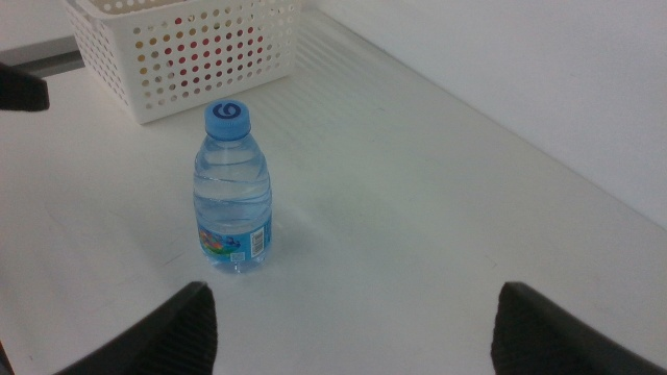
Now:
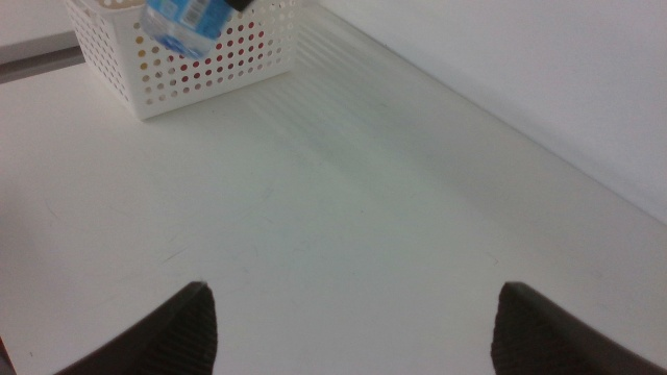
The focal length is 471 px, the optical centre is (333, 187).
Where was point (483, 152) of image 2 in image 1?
[481, 156]
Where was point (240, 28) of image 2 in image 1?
[239, 33]
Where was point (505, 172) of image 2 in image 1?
[504, 175]
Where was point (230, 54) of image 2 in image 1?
[230, 59]
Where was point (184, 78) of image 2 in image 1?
[184, 83]
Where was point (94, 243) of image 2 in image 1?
[93, 247]
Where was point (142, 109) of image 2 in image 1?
[141, 114]
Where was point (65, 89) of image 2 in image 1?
[64, 93]
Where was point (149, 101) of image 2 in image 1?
[148, 105]
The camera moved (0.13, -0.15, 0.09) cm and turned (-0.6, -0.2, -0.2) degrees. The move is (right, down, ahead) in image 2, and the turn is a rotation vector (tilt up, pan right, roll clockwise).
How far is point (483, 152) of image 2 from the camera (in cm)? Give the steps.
In image 1: (481, 156)
Lens distortion: small
Without the rotation = (481, 156) rotated by (0.6, 0.2, 0.2) degrees = (483, 152)
Parallax in x = 483 − 483 = 0 px, too small to triangulate
Depth ≈ 61.6 cm
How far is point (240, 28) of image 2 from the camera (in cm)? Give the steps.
In image 1: (239, 33)
Lens distortion: small
Without the rotation = (239, 33) rotated by (0.6, 0.2, 0.2) degrees = (241, 27)
Parallax in x = 241 − 240 = 1 px, too small to triangulate
Depth ≈ 59.1 cm
